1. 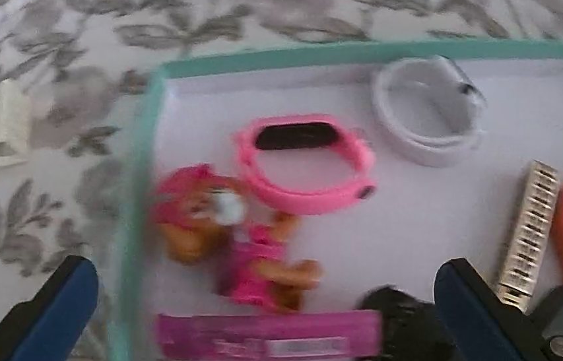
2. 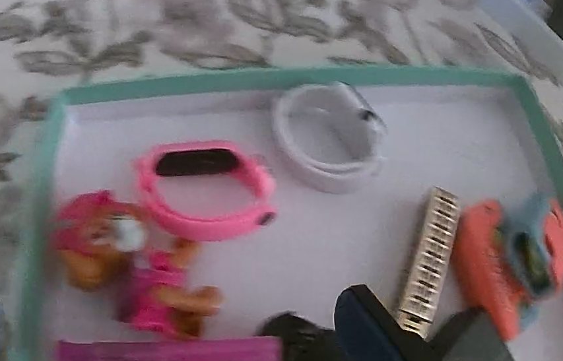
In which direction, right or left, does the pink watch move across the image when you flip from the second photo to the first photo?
right
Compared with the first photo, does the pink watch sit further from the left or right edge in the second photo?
right
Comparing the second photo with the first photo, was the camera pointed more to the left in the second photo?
no
